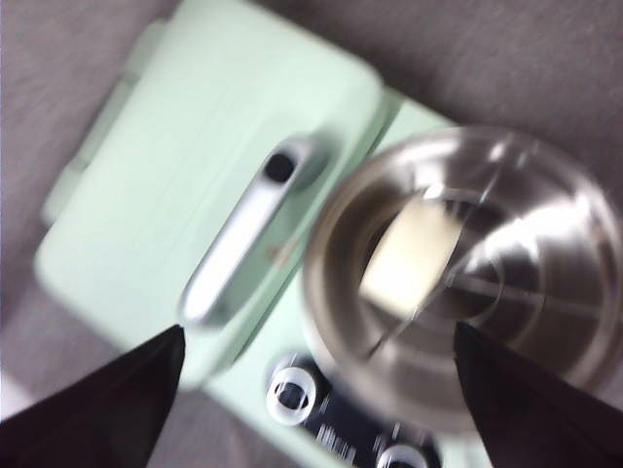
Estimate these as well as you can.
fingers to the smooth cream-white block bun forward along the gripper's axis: 10.7 centimetres
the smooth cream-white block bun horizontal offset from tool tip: right by 4.7 centimetres
